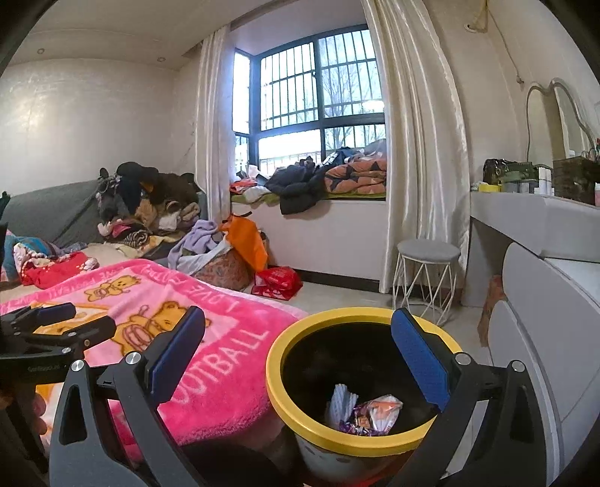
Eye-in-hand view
Operator: How far off is the white scrap at [339, 403] from whoever took this picture (inches)? Roughly is fine. Leave out the unit.
Robot: 13
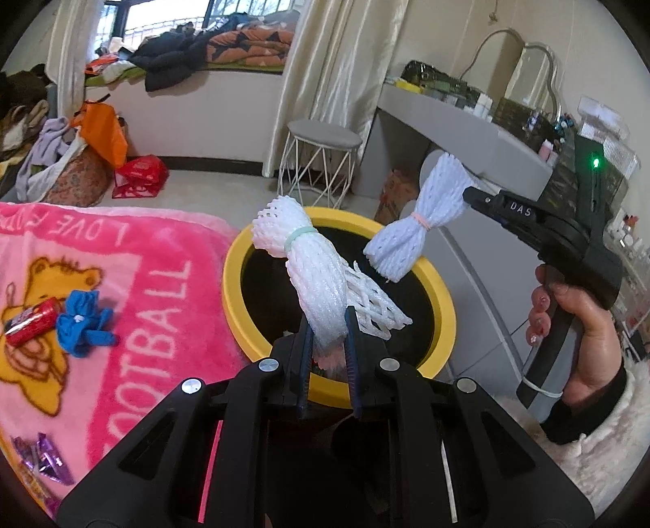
Operator: How far off is the yellow-rimmed bin at [244, 260] from whoever took this picture (inches)? Roughly is fine. Leave out the unit.
Robot: 10
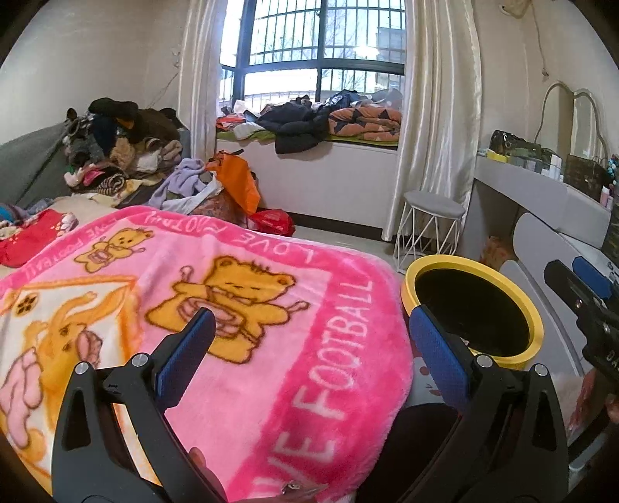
Operator: How far off is the pink blanket at [271, 310] from whoever took this picture (inches)? Roughly is fine. Leave out the unit.
Robot: 12
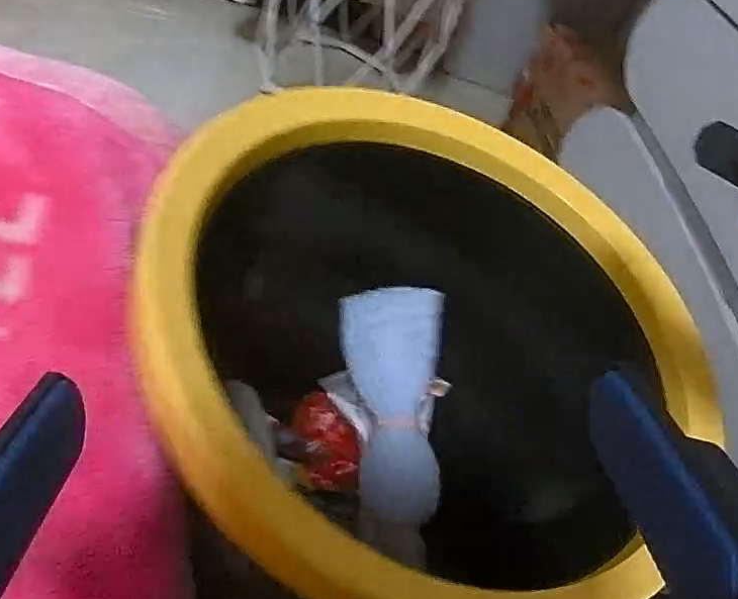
Operator: How far off is the yellow-rimmed bin at [168, 377] from whoever took this picture (inches)? Roughly is fine. Leave out the unit.
Robot: 7
